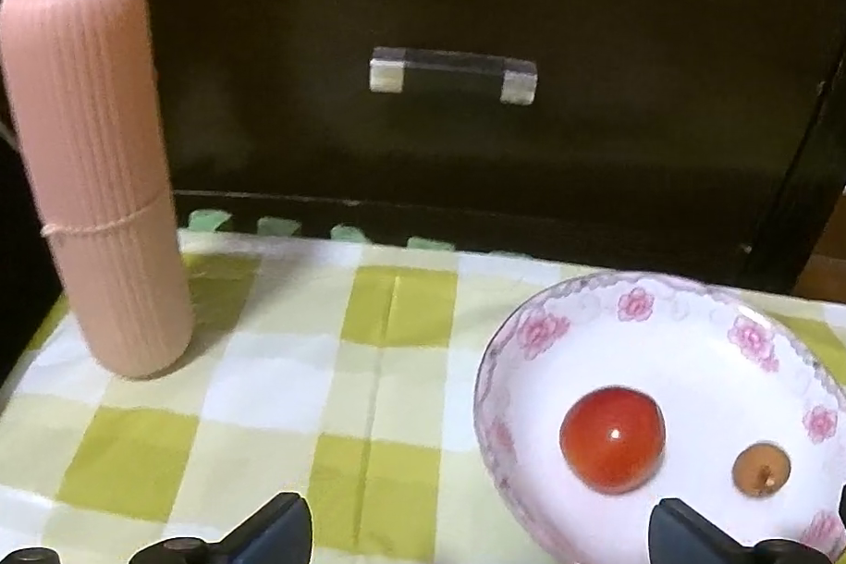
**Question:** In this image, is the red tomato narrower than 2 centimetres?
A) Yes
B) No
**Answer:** B

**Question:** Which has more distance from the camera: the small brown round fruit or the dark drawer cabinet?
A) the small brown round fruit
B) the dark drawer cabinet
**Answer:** B

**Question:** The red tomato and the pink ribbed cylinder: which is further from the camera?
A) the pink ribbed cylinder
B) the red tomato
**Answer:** B

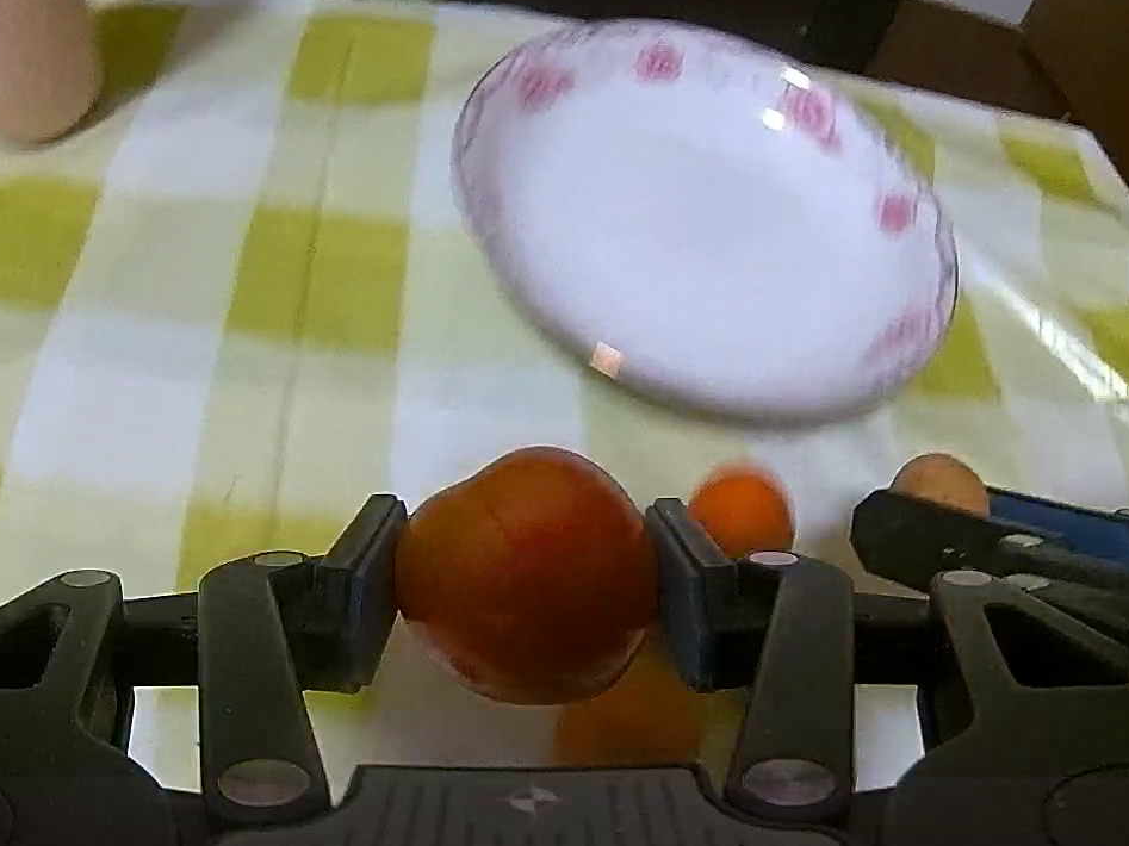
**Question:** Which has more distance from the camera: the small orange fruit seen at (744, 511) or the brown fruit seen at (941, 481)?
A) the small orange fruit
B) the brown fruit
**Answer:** A

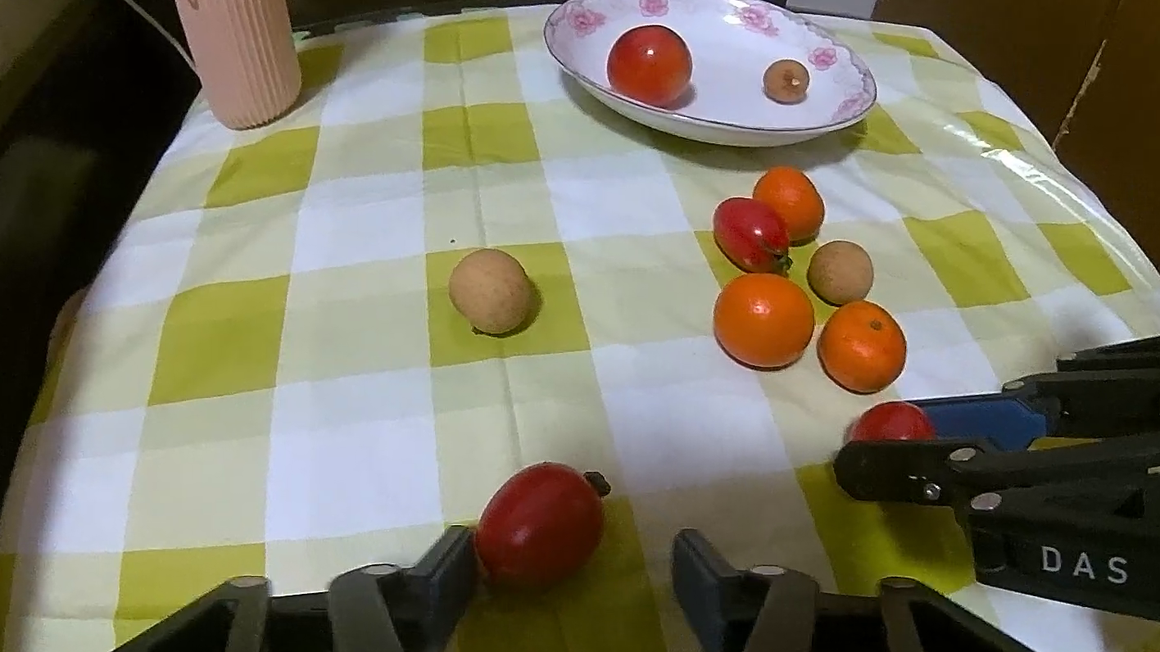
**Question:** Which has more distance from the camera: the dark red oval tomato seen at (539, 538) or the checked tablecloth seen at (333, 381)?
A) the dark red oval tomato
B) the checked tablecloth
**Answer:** B

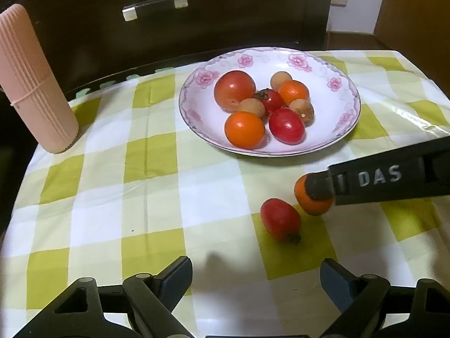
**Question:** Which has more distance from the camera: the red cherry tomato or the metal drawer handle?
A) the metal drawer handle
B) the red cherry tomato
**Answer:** A

